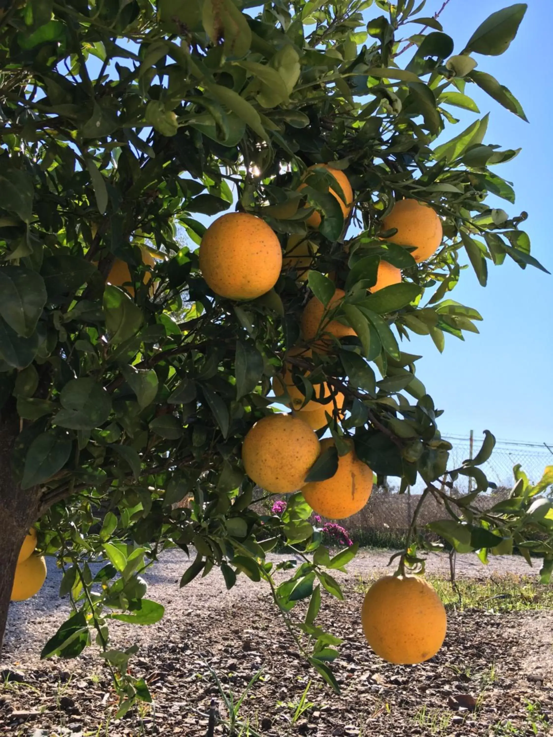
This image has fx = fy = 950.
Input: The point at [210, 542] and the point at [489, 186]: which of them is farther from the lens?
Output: The point at [210, 542]
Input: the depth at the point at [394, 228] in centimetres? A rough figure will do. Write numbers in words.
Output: Ninety-one centimetres
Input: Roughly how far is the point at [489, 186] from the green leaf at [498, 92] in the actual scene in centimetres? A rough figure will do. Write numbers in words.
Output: Nine centimetres
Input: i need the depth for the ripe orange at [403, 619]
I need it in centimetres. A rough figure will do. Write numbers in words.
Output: Ninety-six centimetres
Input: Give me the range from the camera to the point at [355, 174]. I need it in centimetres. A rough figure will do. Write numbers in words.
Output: Ninety-three centimetres
